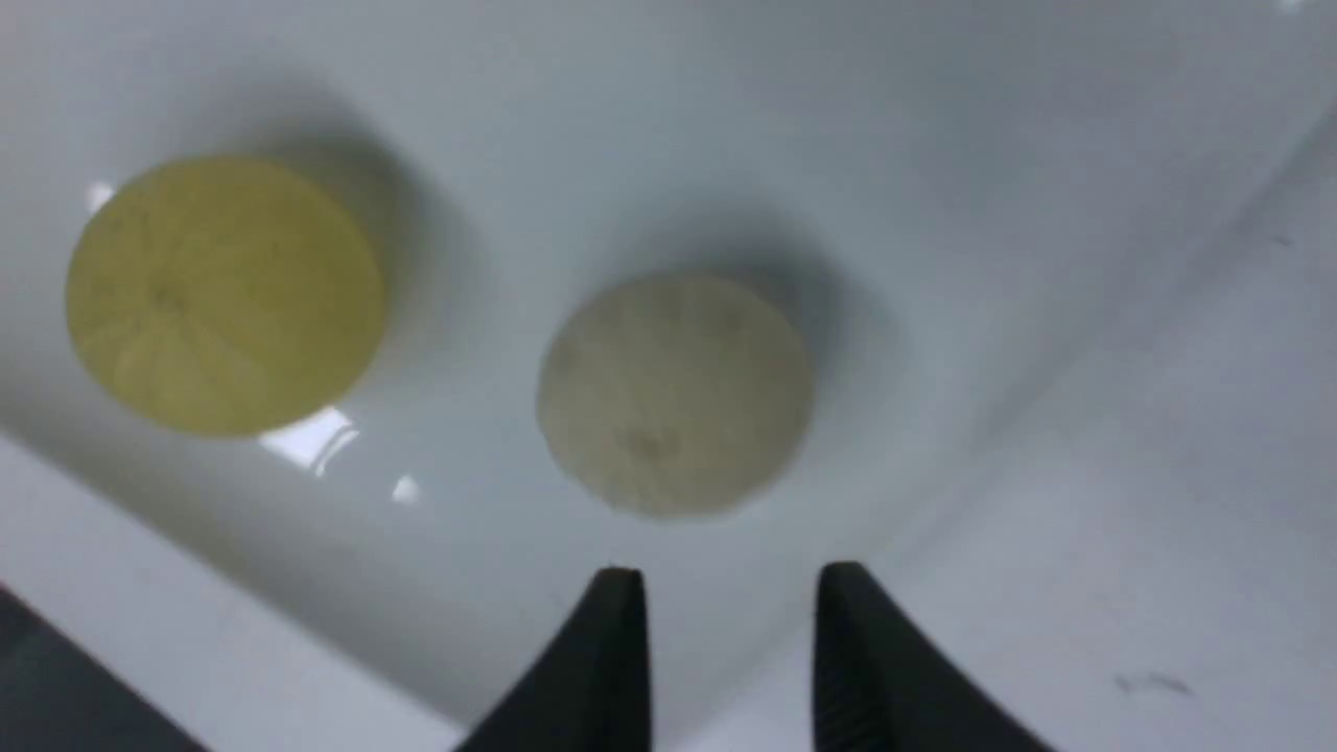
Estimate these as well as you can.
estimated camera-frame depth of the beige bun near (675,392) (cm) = 18.6
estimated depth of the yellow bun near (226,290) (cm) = 18.9
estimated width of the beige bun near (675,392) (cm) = 5.8
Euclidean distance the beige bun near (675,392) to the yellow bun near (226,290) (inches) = 3.6
